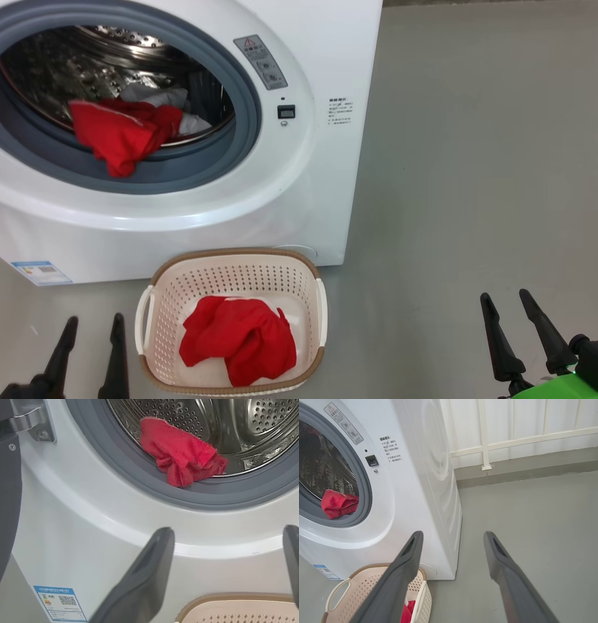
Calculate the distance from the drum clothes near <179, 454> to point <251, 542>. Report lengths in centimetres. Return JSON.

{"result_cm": 17.6}

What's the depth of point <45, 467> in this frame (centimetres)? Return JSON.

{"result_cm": 40.7}

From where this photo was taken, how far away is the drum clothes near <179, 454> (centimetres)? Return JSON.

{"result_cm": 39.7}

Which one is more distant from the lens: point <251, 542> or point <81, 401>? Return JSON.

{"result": "point <251, 542>"}

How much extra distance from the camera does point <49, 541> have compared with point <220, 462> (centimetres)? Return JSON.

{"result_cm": 6.3}

